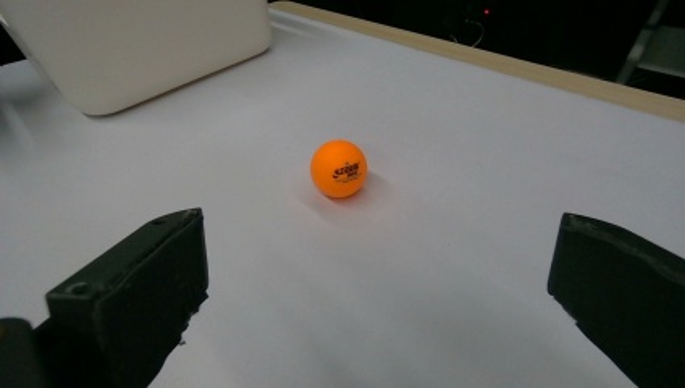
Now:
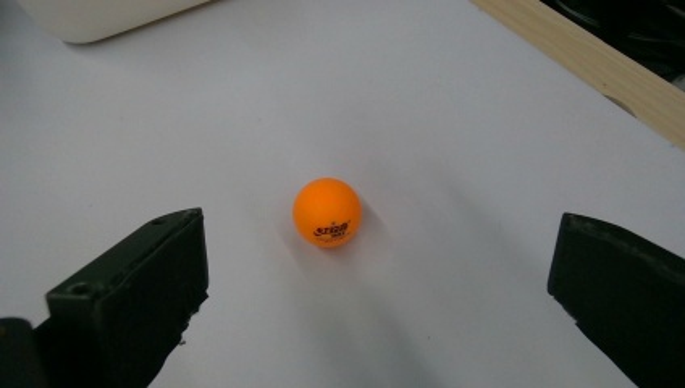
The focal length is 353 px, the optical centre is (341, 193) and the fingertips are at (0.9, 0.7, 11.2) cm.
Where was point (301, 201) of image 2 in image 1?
[318, 155]
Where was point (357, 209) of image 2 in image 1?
[365, 165]
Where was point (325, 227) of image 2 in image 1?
[341, 167]
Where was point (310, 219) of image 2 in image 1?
[327, 166]
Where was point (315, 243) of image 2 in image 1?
[330, 194]
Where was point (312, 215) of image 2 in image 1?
[329, 162]
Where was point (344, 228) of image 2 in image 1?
[357, 168]
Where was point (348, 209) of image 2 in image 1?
[358, 158]
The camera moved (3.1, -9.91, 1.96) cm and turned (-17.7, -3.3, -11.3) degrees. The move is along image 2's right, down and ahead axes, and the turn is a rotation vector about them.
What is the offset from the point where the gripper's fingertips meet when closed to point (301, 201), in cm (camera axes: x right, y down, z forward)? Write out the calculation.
In image 1: (318, 155)
Lens distortion: small
Corrected for the turn = (318, 155) rotated by (17.7, 3.3, 11.3) degrees = (357, 36)
Disparity in y = 36 - 201 = -165 px
Pixels from centre = 36 - 193 = -157 px
Depth = (focal length * move down - pixels from centre * move ahead) / disparity = (353 * (-9.91) - (-157) * 1.96) / (-165) = (-3498.23 - (-307.72)) / (-165) = -3190.51 / (-165) = 19.3 cm
Right of the camera = (x - centre x) * depth / focal length = (301 - 341) * 19.3 / 353 = -2.2 cm
Down from the camera = (y - centre y) * depth / focal length = (201 - 193) * 19.3 / 353 = 0.4 cm
From the fingertips = (right, down, depth) - fingertips = (-2.2, 0.4, 19.3) - (0.9, 0.7, 11.2) = (-3.1, -0.3, 8.1) cm
Would closing now pinch that exact spot? no
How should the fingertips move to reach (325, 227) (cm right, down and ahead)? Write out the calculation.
In image 1: (341, 167)
Lens distortion: small
Corrected for the turn = (341, 167) rotated by (17.7, 3.3, 11.3) degrees = (379, 54)
Disparity in y = 54 - 227 = -173 px
Pixels from centre = 54 - 193 = -139 px
Depth = (focal length * move down - pixels from centre * move ahead) / disparity = (353 * (-9.91) - (-139) * 1.96) / (-173) = (-3498.23 - (-272.44)) / (-173) = -3225.79 / (-173) = 18.6 cm
Right of the camera = (x - centre x) * depth / focal length = (325 - 341) * 18.6 / 353 = -0.8 cm
Down from the camera = (y - centre y) * depth / focal length = (227 - 193) * 18.6 / 353 = 1.8 cm
From the fingertips = (right, down, depth) - fingertips = (-0.8, 1.8, 18.6) - (0.9, 0.7, 11.2) = (-1.7, 1.1, 7.4) cm
Would closing now pinch that exact spot? no
